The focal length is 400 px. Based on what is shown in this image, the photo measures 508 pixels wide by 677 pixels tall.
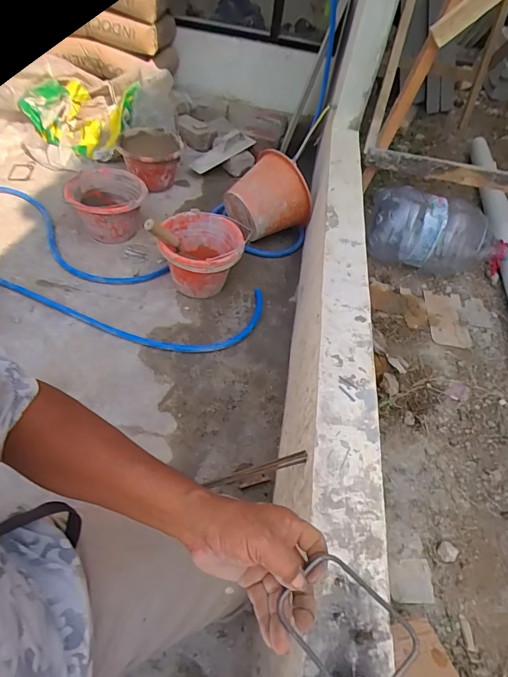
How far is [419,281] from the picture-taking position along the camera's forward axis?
133.3 centimetres

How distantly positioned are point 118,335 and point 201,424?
1.152 feet

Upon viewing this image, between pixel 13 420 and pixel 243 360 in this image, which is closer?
pixel 13 420

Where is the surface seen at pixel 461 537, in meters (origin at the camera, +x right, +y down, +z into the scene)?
(0.423, 0.407, 0.826)

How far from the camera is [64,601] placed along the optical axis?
17.54 inches

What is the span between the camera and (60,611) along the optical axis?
0.44m

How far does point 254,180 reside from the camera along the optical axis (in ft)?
4.21

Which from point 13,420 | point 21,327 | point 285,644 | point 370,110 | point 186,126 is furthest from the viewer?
point 186,126

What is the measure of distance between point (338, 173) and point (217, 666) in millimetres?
1137

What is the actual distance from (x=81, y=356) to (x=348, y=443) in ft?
2.54

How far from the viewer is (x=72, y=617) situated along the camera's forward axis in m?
0.44

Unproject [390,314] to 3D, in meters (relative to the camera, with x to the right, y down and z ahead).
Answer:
(0.414, -0.072, 1.229)

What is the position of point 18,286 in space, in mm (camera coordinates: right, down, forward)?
(-675, -148, 1163)

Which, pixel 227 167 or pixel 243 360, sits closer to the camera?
pixel 243 360

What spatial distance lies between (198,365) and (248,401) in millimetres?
166

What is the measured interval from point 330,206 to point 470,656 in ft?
3.06

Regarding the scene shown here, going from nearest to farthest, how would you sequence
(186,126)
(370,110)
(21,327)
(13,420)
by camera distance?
(13,420) < (21,327) < (370,110) < (186,126)

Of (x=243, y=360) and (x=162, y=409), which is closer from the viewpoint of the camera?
(x=162, y=409)

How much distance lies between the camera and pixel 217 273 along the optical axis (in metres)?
1.12

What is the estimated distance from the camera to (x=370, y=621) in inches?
17.42

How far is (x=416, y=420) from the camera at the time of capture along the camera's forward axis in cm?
101.0

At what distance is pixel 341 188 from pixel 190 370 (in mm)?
617

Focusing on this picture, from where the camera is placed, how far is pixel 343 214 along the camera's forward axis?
37.82 inches
